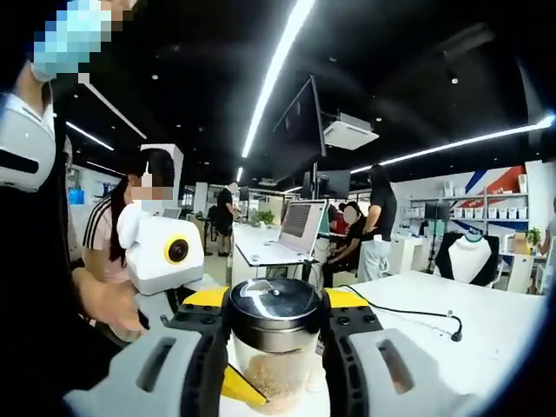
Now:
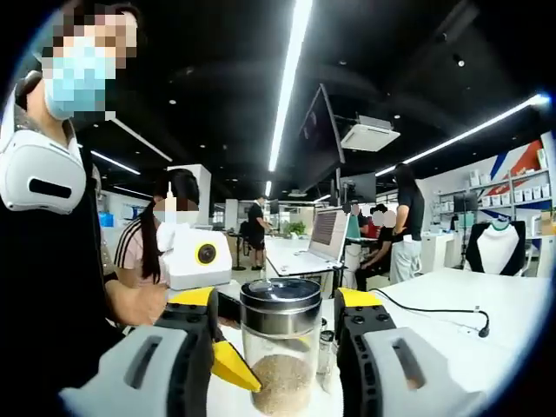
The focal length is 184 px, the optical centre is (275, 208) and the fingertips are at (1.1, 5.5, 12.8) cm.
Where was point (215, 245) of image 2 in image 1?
[187, 239]
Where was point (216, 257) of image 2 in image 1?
[188, 254]
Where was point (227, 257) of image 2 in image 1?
[199, 253]
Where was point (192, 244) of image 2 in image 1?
[163, 238]
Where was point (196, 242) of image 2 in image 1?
[167, 235]
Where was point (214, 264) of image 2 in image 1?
[186, 262]
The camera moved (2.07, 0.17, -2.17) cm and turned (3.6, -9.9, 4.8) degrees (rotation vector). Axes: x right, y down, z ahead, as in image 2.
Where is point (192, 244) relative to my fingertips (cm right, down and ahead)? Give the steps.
Same point in image 1: (163, 238)
Lens distortion: too large to triangulate
Depth by eye ~ 16.8 cm
Right of the camera ~ -8.3 cm
Down from the camera ~ 3.7 cm
Offset = (right, down, depth) - fingertips = (-8.3, 3.7, 16.8) - (1.1, 5.5, 12.8) = (-9.4, -1.8, 4.0) cm
Between the fingers? no
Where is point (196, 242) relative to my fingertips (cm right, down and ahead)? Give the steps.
Same point in image 1: (167, 235)
Lens distortion: too large to triangulate
Depth by eye ~ 17.0 cm
Right of the camera ~ -7.9 cm
Down from the camera ~ 3.5 cm
Offset = (right, down, depth) - fingertips = (-7.9, 3.5, 17.0) - (1.1, 5.5, 12.8) = (-9.0, -2.0, 4.2) cm
Between the fingers? no
